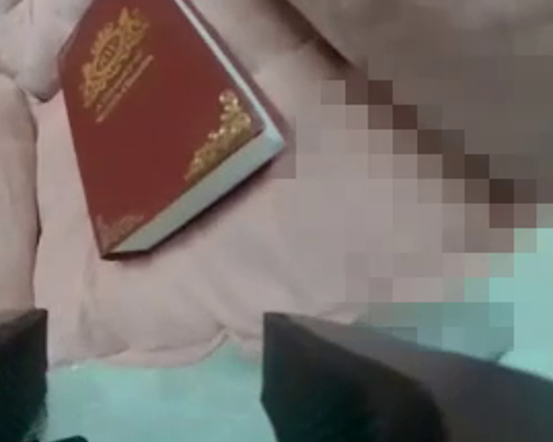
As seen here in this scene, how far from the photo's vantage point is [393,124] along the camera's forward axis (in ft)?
0.505

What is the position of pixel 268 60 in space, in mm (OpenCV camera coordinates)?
(0, -110, 203)

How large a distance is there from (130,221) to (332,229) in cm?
13.2

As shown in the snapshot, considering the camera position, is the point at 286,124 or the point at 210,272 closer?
the point at 286,124

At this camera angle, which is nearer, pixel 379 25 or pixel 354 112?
pixel 379 25

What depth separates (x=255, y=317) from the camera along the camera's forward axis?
0.726 ft

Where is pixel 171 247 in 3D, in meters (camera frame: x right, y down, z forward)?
(-0.083, 0.024, 0.244)

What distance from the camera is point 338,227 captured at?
0.178 m

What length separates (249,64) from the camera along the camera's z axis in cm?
21.4

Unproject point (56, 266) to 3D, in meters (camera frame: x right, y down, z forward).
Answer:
(-0.221, 0.057, 0.269)

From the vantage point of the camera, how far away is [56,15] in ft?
0.874

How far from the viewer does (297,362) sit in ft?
0.280

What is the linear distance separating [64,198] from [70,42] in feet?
0.614

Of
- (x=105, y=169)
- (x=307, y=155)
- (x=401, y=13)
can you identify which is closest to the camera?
(x=401, y=13)

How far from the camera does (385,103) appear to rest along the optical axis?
0.155 m

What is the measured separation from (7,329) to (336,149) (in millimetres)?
166

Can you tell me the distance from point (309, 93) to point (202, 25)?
0.089m

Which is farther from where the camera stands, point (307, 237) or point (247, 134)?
point (307, 237)

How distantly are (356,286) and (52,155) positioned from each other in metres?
0.350

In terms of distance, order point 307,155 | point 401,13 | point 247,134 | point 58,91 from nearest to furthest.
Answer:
point 401,13 → point 247,134 → point 307,155 → point 58,91

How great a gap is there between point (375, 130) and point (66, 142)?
327mm

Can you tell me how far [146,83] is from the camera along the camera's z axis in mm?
196

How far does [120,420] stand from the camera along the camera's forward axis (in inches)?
10.80
